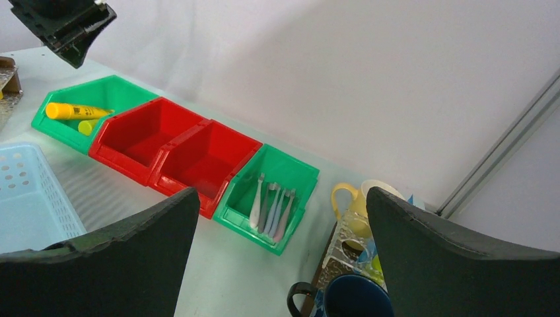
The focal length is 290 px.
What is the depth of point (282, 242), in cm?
41.8
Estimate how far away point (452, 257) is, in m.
0.073
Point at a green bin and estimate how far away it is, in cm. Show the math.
Location: (109, 92)
Endpoints: (51, 137), (123, 78)
Apparent size = sqrt((123 - 51)**2 + (137 - 78)**2) = 93 px
Actual size ~ 18.4 cm
Depth = focal length * actual size / apparent size = 290 * 18.4 / 93 = 57.4 cm
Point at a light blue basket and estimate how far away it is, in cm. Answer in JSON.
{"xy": [39, 219], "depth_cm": 38.3}
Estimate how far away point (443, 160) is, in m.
0.669
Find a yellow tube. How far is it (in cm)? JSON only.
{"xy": [61, 111], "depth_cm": 48.5}
